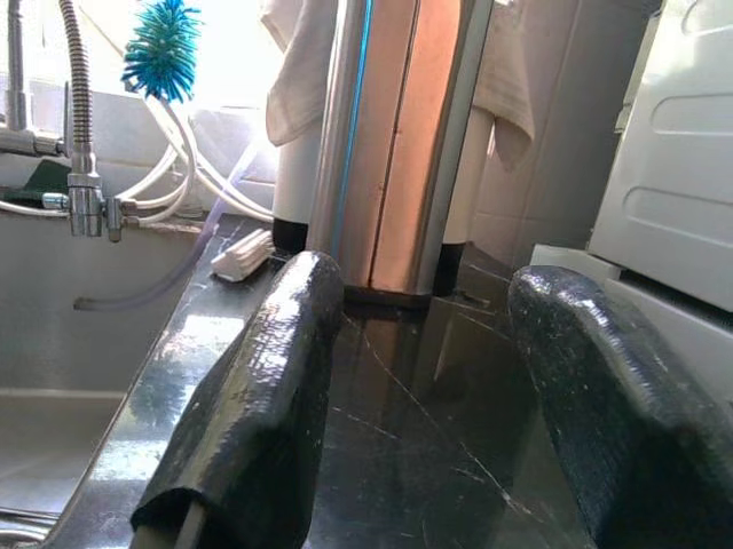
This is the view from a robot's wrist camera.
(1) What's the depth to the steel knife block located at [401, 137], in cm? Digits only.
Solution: 31.4
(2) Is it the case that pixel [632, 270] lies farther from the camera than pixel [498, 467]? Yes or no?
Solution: Yes.
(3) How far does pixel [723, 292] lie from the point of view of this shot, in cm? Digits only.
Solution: 37.3
